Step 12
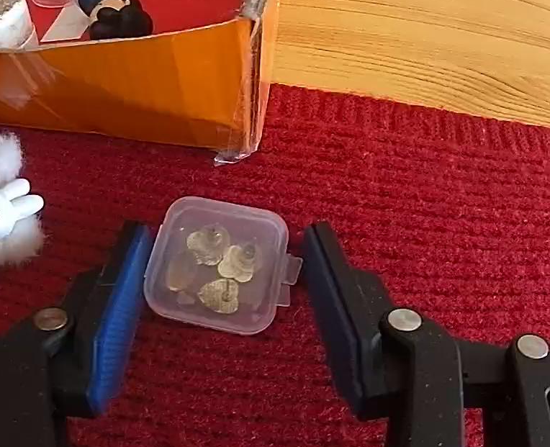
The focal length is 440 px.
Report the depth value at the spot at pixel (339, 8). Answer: 197 millimetres
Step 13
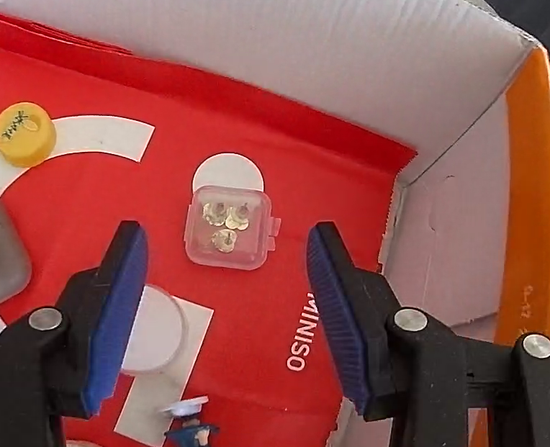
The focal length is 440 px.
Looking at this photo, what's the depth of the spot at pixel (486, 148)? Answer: 157 millimetres
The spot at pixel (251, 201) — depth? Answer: 206 millimetres
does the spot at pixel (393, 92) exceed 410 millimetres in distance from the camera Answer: no
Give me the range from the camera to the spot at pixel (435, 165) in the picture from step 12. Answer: 150 millimetres
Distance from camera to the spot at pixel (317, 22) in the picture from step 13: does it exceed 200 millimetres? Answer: no
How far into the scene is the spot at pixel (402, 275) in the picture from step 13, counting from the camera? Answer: 197 millimetres
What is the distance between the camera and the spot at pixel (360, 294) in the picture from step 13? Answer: 91 millimetres
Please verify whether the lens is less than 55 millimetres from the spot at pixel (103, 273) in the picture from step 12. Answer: no
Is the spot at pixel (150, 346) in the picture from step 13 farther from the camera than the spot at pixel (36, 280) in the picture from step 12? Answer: yes
